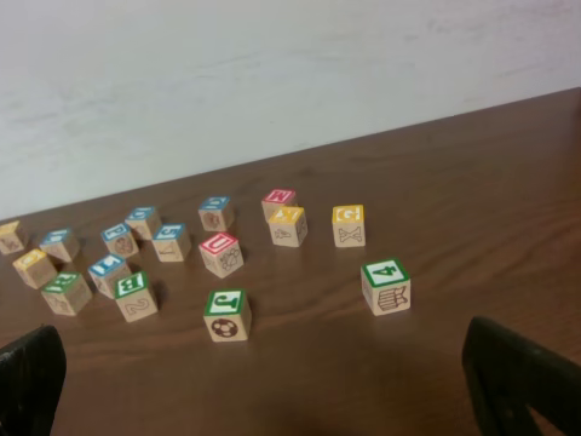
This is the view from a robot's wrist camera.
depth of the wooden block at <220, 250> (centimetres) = 38.3
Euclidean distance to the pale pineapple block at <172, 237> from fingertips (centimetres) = 33.8
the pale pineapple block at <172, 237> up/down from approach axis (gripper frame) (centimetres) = 12.5 down
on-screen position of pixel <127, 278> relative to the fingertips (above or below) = above
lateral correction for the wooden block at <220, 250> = left
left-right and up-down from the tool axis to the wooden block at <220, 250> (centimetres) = 3.6 left, 11.8 down
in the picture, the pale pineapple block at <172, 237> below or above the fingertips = above
